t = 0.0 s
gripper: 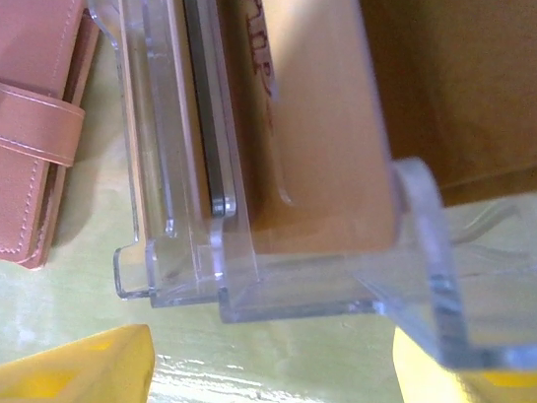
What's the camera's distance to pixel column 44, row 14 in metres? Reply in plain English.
0.147 m from the camera.

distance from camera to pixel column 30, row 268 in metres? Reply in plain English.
The depth is 0.147 m.

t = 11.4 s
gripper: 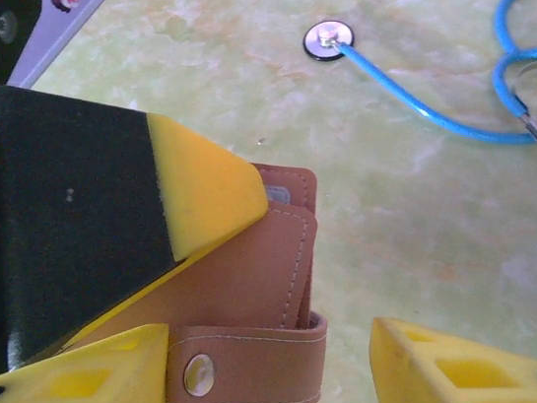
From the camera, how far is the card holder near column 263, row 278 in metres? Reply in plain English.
Maybe 0.107 m.

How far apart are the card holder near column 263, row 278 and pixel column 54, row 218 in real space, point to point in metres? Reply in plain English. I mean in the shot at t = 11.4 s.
That's roughly 0.054 m.

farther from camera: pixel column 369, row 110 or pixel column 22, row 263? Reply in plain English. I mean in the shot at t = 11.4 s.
It would be pixel column 369, row 110.

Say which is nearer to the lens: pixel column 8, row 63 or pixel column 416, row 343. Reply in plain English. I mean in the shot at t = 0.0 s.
Pixel column 416, row 343, I think.

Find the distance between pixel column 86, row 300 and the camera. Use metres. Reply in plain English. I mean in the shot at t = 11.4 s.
Its depth is about 0.074 m.

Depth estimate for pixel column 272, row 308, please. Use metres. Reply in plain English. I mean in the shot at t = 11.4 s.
Roughly 0.105 m.

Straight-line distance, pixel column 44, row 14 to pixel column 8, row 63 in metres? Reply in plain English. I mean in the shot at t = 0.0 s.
roughly 0.024 m

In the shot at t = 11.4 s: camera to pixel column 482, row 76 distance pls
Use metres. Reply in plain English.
It's about 0.305 m away.

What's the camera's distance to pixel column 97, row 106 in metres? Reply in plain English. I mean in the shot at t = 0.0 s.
Around 0.149 m.

